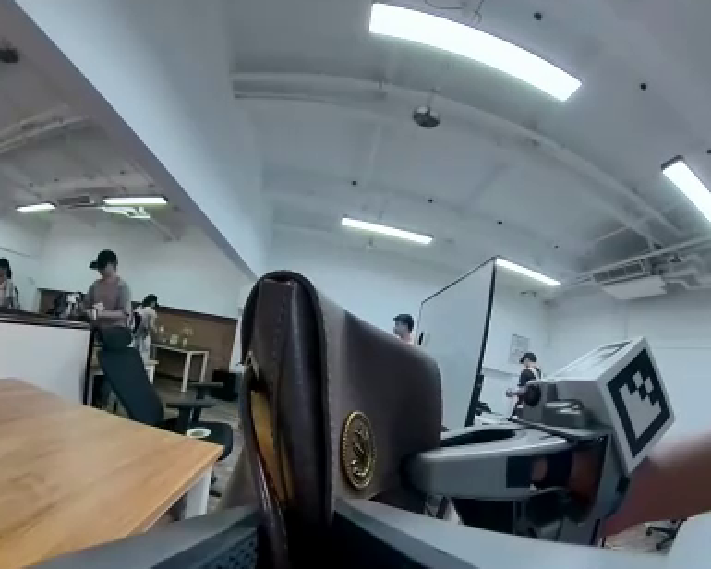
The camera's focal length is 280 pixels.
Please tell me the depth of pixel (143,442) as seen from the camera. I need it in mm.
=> ~533 millimetres
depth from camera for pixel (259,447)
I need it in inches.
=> ~3.3 inches
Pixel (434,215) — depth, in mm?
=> ~4411 millimetres
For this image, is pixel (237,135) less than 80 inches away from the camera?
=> no
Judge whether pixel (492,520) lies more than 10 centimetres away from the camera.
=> yes
